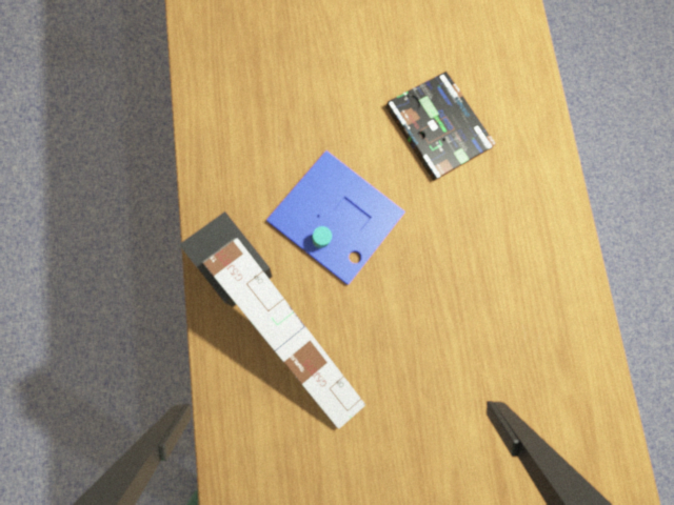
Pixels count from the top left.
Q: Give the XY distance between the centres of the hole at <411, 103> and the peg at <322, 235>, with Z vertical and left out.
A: 23.3 cm
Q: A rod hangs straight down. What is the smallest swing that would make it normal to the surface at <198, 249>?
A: 0°
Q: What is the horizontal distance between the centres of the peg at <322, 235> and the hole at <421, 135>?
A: 20.3 cm
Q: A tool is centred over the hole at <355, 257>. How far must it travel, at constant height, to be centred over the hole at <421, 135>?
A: 19.5 cm
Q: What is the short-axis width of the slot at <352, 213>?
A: 2.5 cm
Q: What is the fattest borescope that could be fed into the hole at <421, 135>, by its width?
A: 1.2 cm
